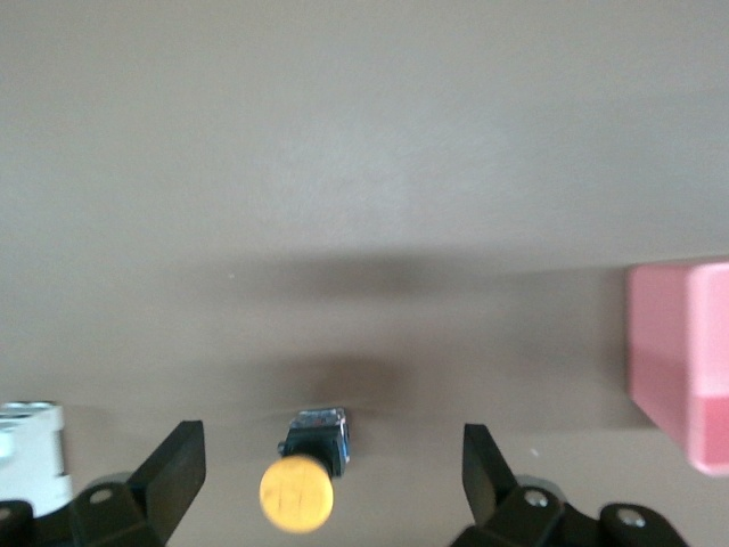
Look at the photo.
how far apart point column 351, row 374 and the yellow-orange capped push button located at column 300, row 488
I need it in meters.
0.086 m.

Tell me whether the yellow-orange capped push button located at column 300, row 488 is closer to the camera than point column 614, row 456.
Yes.

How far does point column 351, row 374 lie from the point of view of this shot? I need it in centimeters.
29.3 cm.

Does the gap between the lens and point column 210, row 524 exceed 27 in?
No.

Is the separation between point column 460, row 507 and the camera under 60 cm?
Yes.

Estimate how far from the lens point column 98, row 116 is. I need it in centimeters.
27.6 cm.

